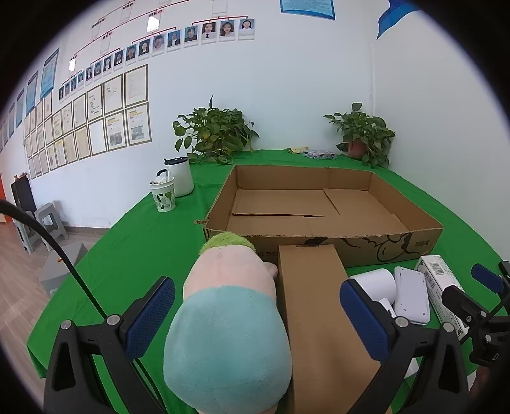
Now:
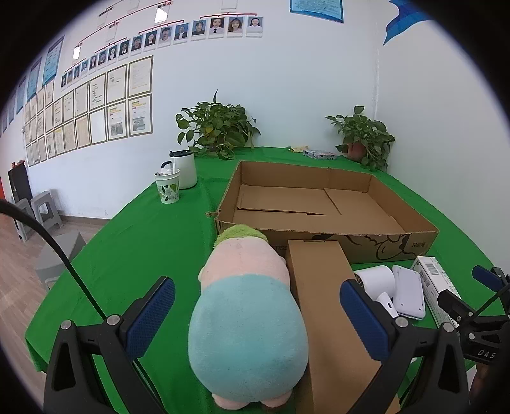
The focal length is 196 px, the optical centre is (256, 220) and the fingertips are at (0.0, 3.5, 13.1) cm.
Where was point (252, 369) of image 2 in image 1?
[219, 387]
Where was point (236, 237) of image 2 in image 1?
[219, 246]
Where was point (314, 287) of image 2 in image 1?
[304, 296]
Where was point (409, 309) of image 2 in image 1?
[412, 315]
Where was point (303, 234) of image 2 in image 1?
[295, 239]
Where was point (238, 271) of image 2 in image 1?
[216, 283]
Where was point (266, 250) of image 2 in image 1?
[250, 259]
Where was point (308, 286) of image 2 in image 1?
[298, 296]
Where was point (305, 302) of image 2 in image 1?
[293, 313]
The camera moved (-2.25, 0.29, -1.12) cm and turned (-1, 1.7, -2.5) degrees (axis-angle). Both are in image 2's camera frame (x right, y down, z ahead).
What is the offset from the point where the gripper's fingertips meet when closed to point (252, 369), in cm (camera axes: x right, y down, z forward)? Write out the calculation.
In image 1: (219, 387)
Lens distortion: too large to triangulate
Estimated depth: about 8.5 cm
Right of the camera: about -0.2 cm
Down from the camera: about 8.2 cm
From the fingertips = (right, down, depth) - fingertips = (-0.2, 8.2, 8.5) - (0.0, 3.5, 13.1) = (-0.2, 4.7, -4.6) cm
Would the fingertips close on that exact spot? no
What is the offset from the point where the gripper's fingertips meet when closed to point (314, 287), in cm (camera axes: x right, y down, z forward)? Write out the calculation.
In image 1: (304, 296)
Lens distortion: small
With the camera's turn undone = (304, 296) rotated by (1, -1.7, 2.5) degrees = (294, 293)
Parallax in x = 294 - 314 = -20 px
Pixels from centre = 294 - 256 = 38 px
Depth = (focal length * move right - pixels from centre * move ahead) / parallax = (196 * (-2.25) - 38 * (-1.12)) / (-20) = (-441 - (-42.56)) / (-20) = -398.44 / (-20) = 19.9 cm
Right of the camera: about 6.4 cm
Down from the camera: about 7.4 cm
From the fingertips = (right, down, depth) - fingertips = (6.4, 7.4, 19.9) - (0.0, 3.5, 13.1) = (6.4, 3.9, 6.8) cm
Would the fingertips close on that exact spot? no
